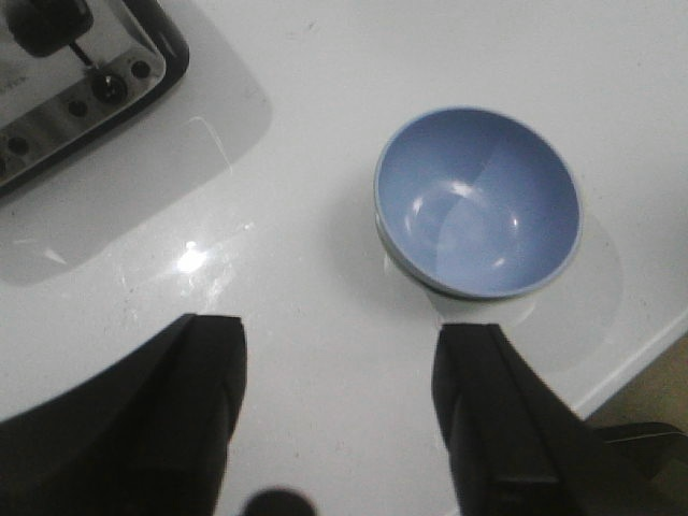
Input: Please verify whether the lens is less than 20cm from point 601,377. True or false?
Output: false
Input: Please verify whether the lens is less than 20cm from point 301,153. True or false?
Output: false
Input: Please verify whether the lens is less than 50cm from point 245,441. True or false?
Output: true
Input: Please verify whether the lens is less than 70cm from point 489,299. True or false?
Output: true
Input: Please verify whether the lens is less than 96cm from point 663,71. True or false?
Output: true
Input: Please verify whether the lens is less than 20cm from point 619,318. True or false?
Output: false
